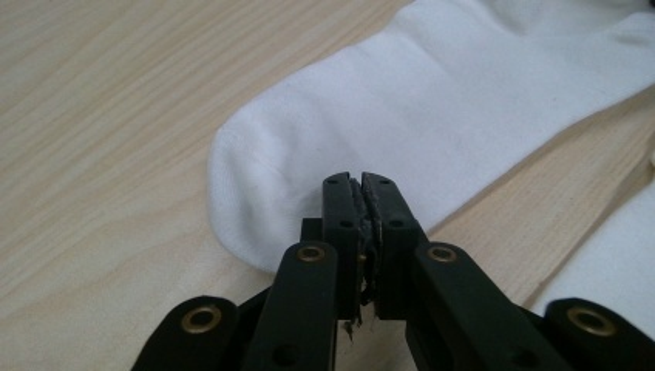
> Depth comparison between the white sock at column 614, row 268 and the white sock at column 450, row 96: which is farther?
the white sock at column 450, row 96
